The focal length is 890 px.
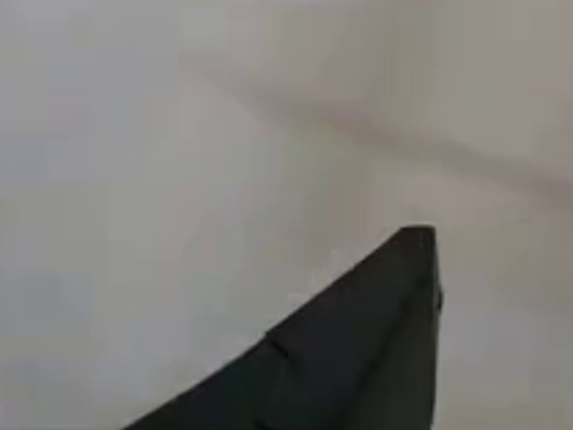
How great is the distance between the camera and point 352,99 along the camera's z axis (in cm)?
21.4

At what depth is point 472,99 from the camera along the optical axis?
0.206 m

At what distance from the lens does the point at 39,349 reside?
23.2 cm

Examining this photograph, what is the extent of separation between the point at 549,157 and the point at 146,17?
0.350ft

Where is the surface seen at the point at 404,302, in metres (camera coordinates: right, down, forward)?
(0.011, 0.008, 0.082)

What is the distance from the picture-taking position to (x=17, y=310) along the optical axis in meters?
0.234

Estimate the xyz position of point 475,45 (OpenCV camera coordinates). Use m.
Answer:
(0.045, -0.040, 0.206)

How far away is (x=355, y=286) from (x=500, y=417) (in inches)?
5.02

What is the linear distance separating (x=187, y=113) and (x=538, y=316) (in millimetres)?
98

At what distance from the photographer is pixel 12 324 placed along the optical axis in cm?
23.4

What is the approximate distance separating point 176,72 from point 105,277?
0.173ft

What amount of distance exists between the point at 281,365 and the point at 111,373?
162mm

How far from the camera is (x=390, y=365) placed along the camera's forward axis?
0.245ft

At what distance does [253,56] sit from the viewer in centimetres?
22.1

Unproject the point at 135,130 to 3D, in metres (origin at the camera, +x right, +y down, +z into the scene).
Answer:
(-0.036, -0.022, 0.229)

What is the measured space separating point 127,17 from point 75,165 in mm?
39

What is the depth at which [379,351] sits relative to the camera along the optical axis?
0.238ft

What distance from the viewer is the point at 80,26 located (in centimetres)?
23.4
